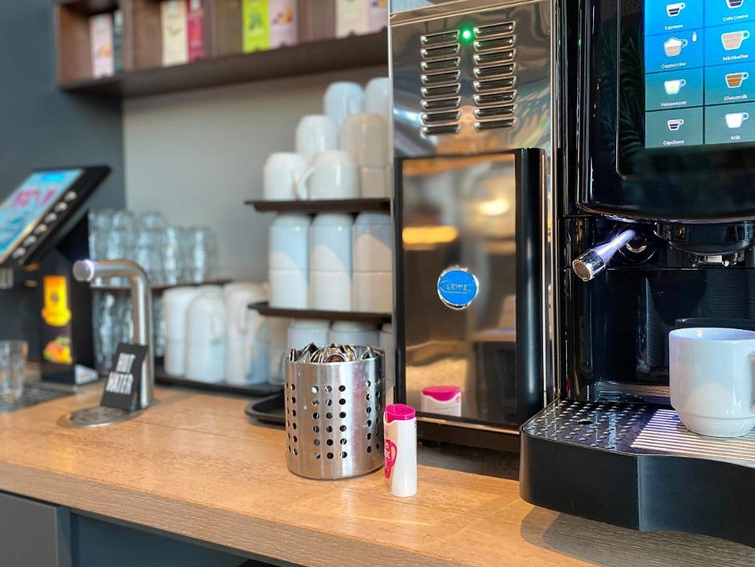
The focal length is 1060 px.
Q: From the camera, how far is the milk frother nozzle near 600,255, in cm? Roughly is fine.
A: 101 cm
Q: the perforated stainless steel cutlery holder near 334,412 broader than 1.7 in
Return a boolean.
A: True
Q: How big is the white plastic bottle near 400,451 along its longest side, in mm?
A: 95 mm
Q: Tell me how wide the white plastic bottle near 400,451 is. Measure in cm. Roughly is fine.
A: 3 cm
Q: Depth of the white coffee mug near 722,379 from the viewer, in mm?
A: 967 mm
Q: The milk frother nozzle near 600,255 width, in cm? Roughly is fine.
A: 2 cm
